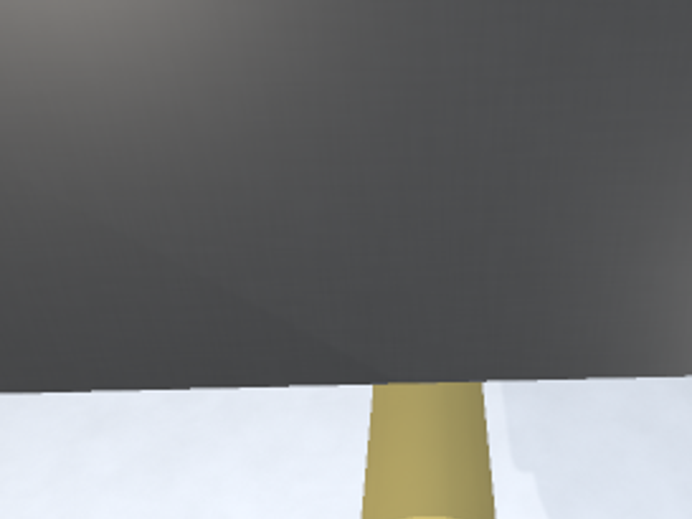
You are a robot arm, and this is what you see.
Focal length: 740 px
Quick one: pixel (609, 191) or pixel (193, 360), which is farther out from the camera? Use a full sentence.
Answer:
Between pixel (609, 191) and pixel (193, 360), the one that lies farther from the camera is pixel (193, 360).
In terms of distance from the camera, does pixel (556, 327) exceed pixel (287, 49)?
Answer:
Yes
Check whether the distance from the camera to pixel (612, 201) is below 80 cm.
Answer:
Yes
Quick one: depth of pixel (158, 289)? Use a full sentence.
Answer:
Seen from the camera, pixel (158, 289) lies at a depth of 38.1 cm.
